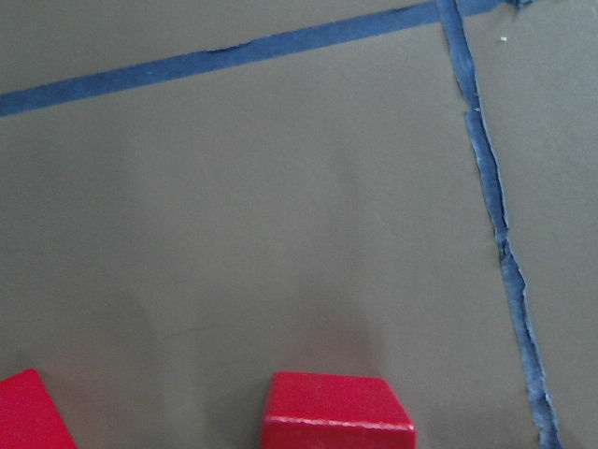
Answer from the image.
The photo places pixel x=343, y=101 at a depth of 19.2 cm.
The distance from the camera to pixel x=380, y=235 is 18.9 cm.
The distance from the camera to pixel x=151, y=50 is 19.3 cm.
